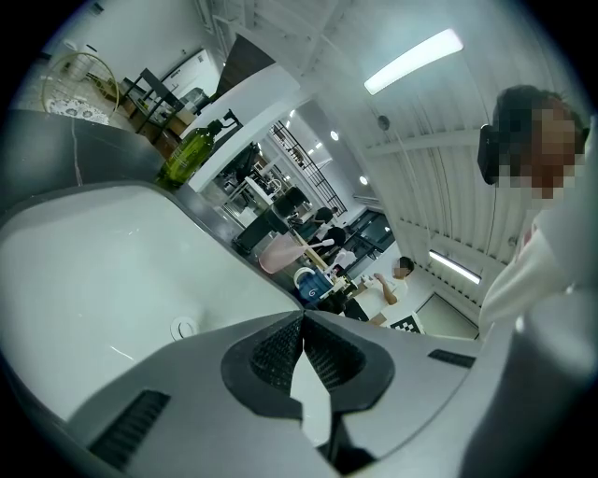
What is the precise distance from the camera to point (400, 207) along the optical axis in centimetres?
269.8

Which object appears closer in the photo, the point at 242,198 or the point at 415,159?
the point at 415,159

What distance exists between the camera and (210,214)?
0.915 feet

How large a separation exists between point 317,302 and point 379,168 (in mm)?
2939

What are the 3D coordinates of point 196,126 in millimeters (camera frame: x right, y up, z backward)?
(-1790, 1985, -1690)

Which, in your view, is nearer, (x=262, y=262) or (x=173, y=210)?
(x=173, y=210)

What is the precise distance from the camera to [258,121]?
1704 mm

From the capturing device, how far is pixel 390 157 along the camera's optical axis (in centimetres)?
196.5

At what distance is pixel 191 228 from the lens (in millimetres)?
215

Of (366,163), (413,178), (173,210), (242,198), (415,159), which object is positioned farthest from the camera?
(242,198)

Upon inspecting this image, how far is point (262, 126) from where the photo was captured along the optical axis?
1.745 meters

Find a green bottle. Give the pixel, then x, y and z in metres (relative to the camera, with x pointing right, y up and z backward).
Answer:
[187,155], at (-0.211, 0.161, -0.196)

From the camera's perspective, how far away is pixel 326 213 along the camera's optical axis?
3.616 m

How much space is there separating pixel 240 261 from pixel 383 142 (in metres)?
2.695

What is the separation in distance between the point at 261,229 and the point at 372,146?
9.234ft

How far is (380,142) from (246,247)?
2706 mm

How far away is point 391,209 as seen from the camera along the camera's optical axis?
2.806 metres

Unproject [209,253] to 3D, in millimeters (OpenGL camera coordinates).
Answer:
(-162, -21, -225)
